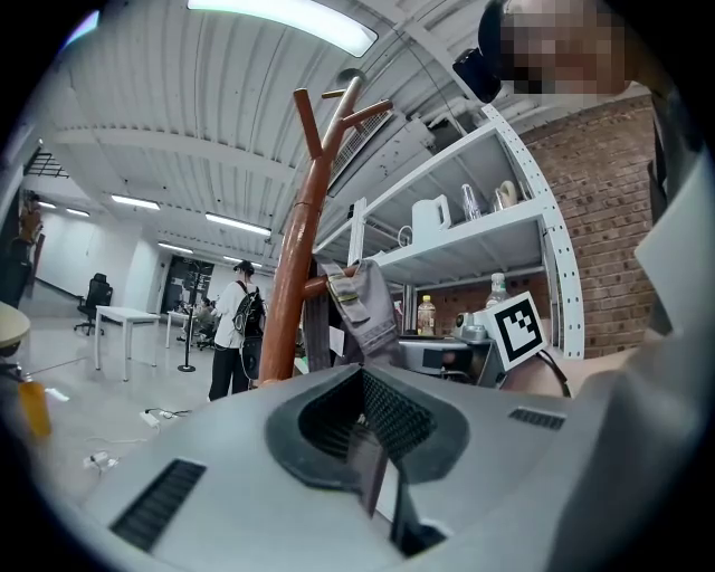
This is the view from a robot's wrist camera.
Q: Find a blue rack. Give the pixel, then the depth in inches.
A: I don't see a blue rack.
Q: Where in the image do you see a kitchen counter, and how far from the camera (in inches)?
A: I can't answer that: there isn't a kitchen counter in the photo.
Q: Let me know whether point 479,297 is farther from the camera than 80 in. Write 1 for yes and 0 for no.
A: 0
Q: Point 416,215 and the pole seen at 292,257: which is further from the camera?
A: Point 416,215 sits farther back.
